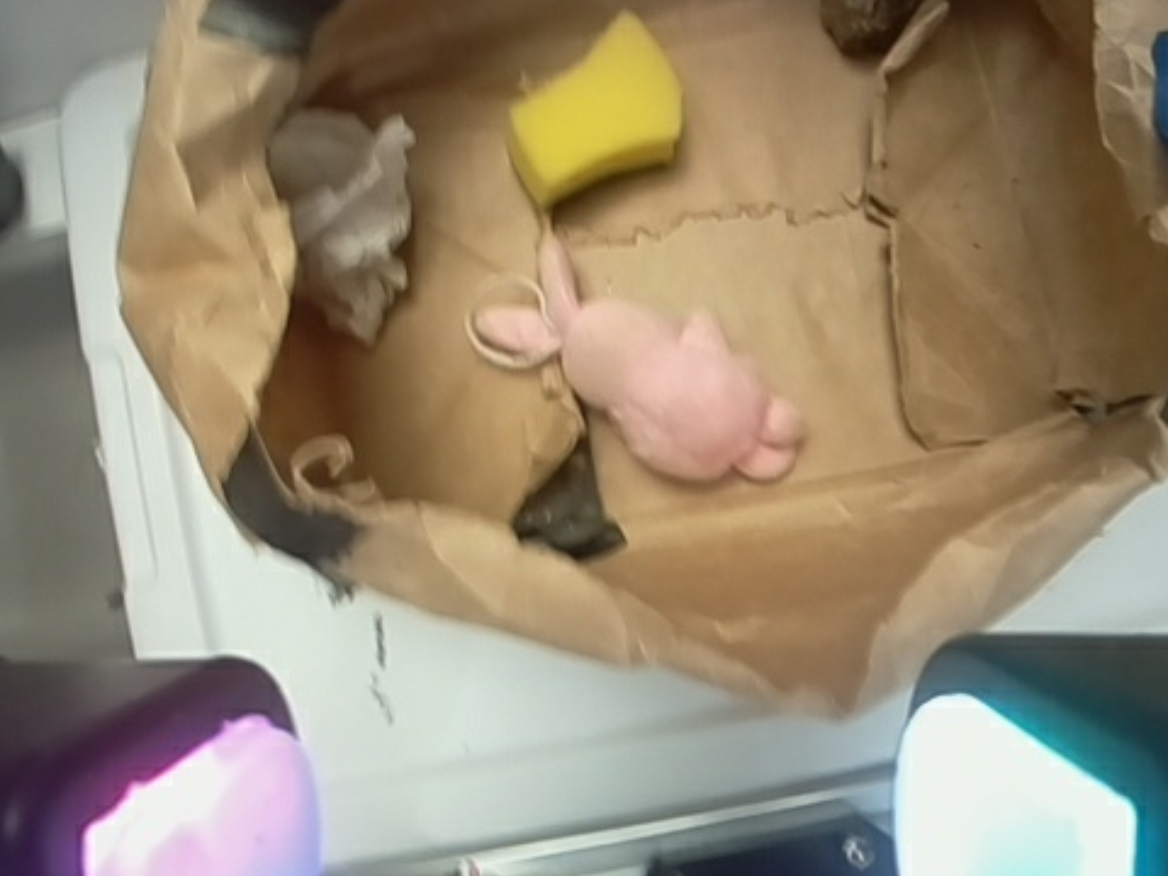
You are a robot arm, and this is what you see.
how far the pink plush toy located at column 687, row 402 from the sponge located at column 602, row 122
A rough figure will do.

9 cm

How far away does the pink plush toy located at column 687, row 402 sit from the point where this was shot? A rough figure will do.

23 cm

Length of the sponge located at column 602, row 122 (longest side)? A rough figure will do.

6 cm

